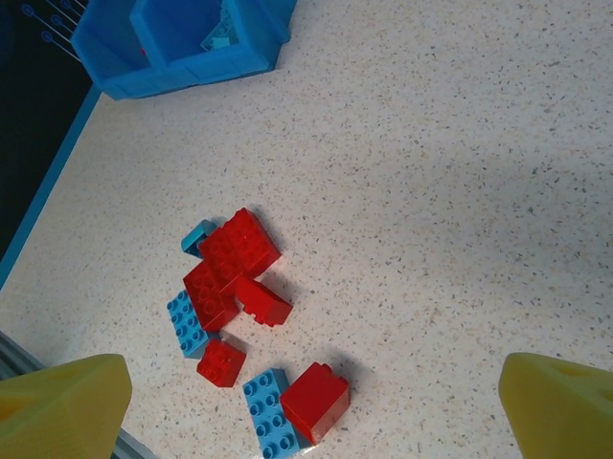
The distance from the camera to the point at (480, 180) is 29 cm.
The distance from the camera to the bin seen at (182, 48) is 50 cm.
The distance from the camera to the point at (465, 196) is 30 cm.
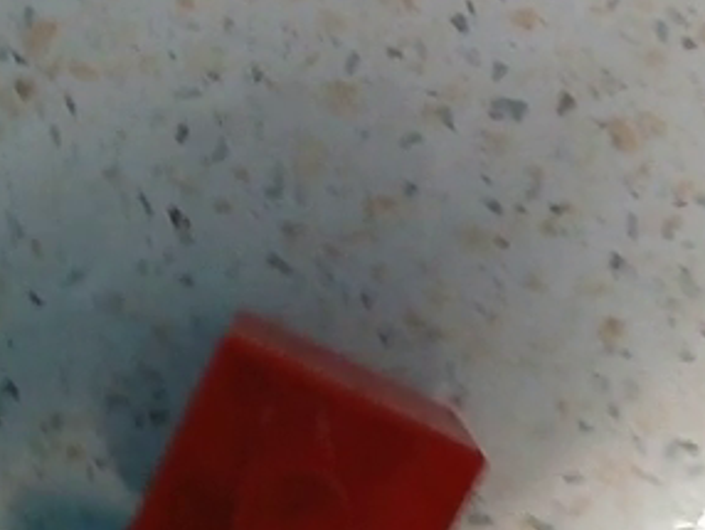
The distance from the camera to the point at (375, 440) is 10 cm.
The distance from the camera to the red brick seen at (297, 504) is 10 cm.
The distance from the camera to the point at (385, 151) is 12 cm.
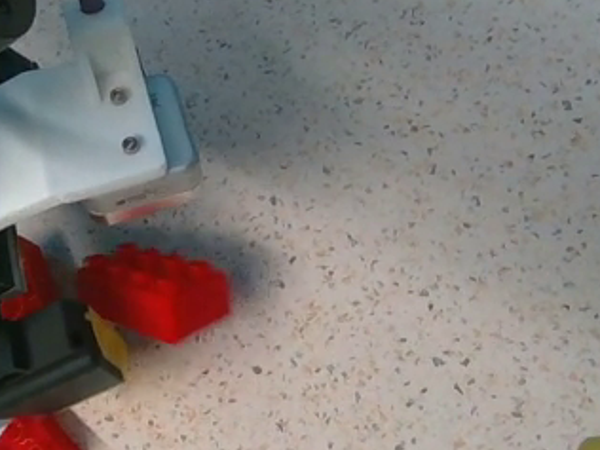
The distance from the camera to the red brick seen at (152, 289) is 28 cm.
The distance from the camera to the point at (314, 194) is 33 cm.
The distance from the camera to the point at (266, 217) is 33 cm.
